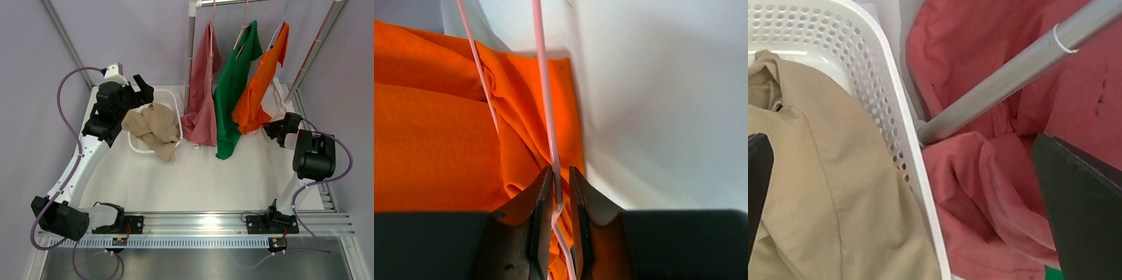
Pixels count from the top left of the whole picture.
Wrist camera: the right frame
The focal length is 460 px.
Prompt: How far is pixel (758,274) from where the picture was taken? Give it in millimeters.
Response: It's about 394 millimeters away.

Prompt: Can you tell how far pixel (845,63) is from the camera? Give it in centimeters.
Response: Pixel (845,63) sits about 50.4 centimeters away.

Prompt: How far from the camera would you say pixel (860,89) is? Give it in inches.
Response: I'd say 19.5 inches.

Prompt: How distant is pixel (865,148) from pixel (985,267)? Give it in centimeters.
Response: Around 17.7 centimeters.

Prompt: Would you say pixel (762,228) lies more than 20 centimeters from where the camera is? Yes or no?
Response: Yes.

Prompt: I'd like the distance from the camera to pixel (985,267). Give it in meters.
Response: It's roughly 0.485 meters from the lens.

